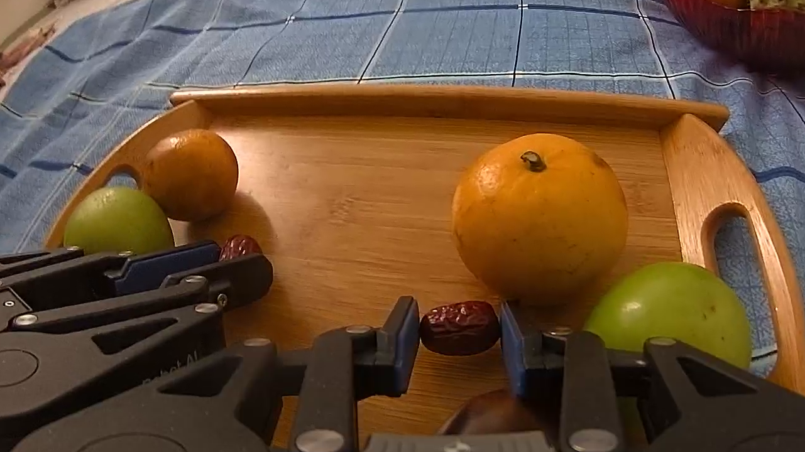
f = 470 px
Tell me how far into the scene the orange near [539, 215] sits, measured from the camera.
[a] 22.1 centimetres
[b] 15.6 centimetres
[b] 15.6 centimetres
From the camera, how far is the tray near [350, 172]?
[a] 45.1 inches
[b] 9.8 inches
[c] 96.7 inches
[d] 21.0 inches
[b] 9.8 inches
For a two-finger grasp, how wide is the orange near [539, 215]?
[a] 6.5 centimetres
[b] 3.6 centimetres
[a] 6.5 centimetres
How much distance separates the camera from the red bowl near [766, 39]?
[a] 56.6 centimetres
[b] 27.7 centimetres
[b] 27.7 centimetres
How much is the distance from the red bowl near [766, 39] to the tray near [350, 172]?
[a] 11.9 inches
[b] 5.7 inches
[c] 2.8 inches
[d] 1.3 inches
[a] 11.9 inches
